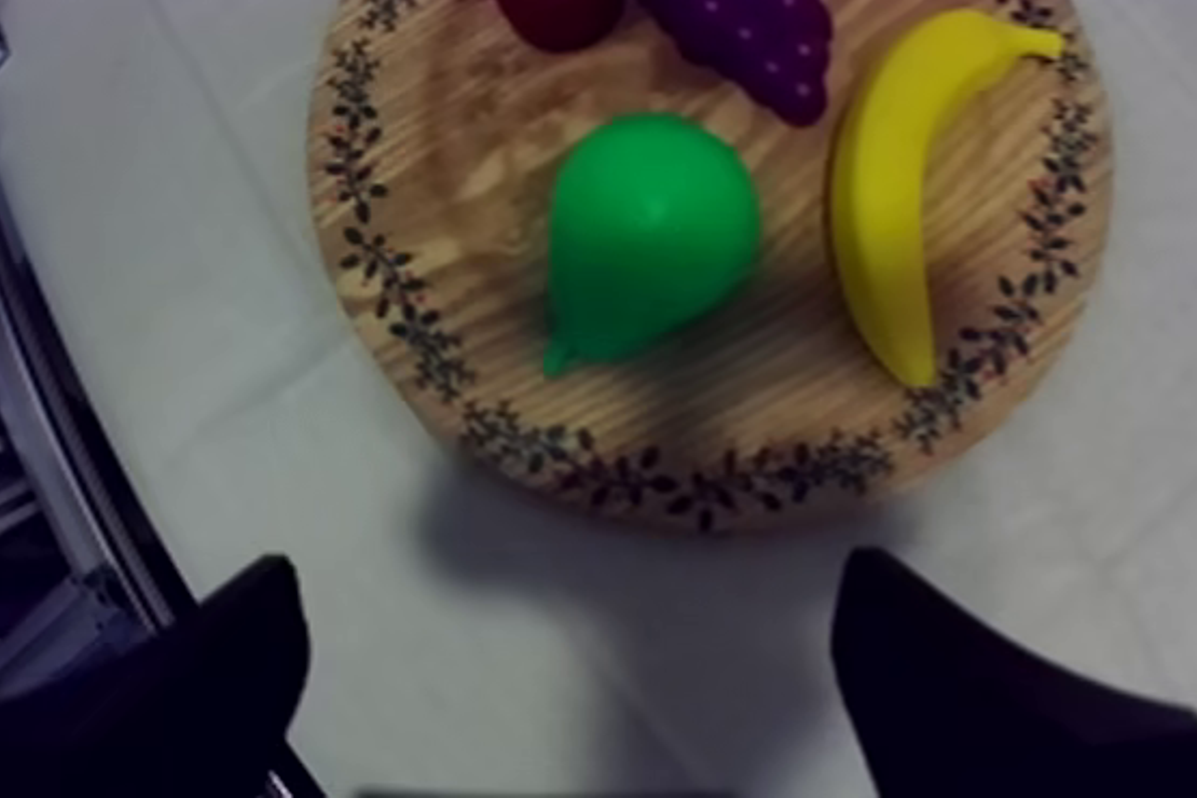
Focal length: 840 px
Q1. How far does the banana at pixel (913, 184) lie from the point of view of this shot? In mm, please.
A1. Its depth is about 244 mm.

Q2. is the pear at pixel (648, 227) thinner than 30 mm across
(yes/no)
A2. no

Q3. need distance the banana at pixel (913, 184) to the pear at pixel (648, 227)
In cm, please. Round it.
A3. Estimated: 9 cm.

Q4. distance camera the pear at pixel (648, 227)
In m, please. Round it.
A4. Close to 0.23 m.

